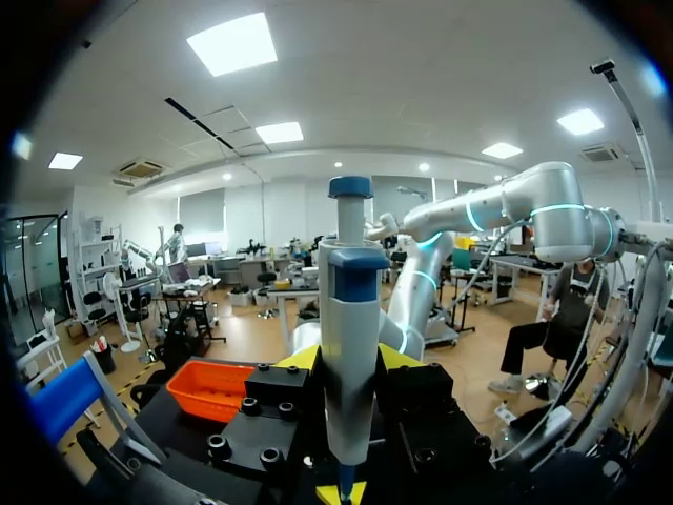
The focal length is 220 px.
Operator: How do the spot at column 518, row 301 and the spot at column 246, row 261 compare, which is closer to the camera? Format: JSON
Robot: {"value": "spot at column 518, row 301"}
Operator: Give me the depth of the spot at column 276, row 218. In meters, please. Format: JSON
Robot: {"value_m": 4.75}
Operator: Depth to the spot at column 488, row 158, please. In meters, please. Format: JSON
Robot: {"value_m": 3.41}
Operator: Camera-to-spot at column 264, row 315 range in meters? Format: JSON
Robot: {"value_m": 3.10}
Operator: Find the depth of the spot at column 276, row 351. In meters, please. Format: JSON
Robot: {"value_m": 2.09}
